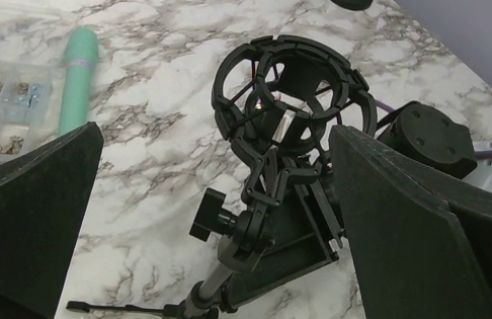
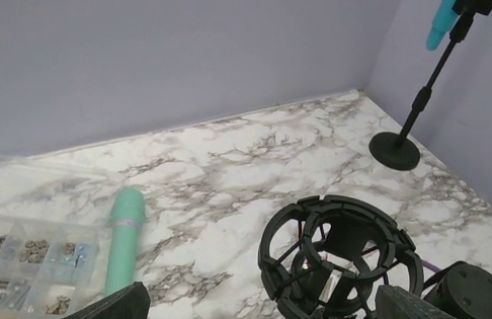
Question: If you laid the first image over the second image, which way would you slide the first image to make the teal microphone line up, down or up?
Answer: down

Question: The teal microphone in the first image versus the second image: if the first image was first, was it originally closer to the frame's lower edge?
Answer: no

